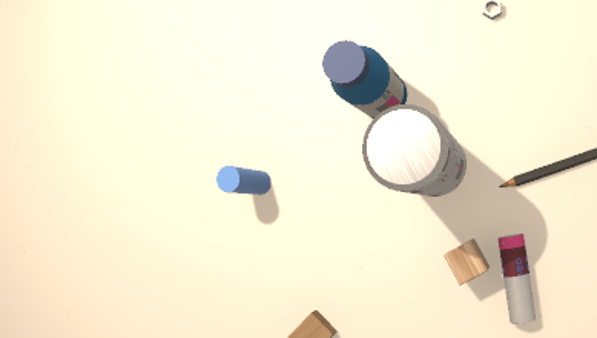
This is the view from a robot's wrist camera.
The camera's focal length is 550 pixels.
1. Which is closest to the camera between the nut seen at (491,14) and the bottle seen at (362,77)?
bottle
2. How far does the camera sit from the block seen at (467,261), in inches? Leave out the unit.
15.6
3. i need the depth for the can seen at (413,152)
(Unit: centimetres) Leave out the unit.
31.9
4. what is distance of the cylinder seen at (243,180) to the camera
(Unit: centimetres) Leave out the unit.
45.1
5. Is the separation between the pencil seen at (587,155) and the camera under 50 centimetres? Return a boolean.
true
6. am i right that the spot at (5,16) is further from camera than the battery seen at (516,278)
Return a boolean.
true
